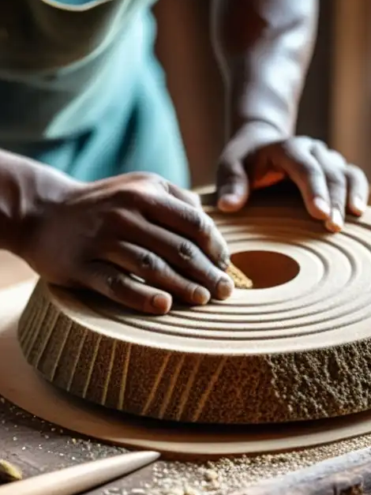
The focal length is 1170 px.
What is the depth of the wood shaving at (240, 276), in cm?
145.9
